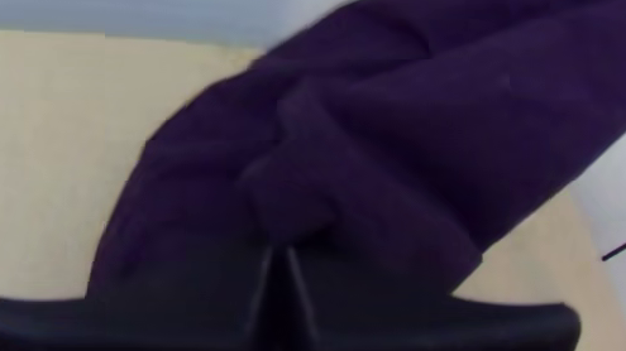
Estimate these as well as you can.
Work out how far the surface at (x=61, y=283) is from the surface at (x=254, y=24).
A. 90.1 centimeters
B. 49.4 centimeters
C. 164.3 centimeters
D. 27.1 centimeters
B
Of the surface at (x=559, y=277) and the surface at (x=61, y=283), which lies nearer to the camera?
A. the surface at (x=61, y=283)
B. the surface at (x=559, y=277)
A
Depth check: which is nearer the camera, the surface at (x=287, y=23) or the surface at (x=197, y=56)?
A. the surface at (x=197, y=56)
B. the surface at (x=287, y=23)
A
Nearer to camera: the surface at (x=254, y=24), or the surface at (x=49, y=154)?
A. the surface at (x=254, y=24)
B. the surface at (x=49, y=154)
B
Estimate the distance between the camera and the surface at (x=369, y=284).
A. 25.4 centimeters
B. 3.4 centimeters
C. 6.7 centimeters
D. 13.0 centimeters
C
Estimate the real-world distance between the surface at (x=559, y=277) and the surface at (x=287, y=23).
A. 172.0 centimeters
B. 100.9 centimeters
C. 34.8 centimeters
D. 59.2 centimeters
D
